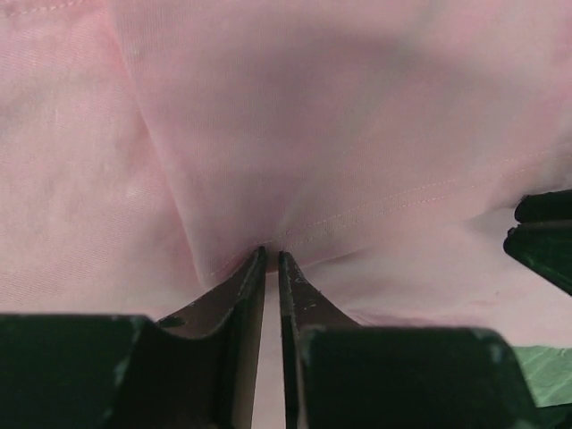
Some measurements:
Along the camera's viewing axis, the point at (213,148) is 123 millimeters out.
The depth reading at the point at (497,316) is 220 millimeters.
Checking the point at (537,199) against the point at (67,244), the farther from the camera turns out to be the point at (537,199).
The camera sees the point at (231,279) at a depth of 108 millimeters.
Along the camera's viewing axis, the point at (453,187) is 159 millimeters out.
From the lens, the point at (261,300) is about 128 millimeters away.
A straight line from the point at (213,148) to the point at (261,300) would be 57 millimeters long.
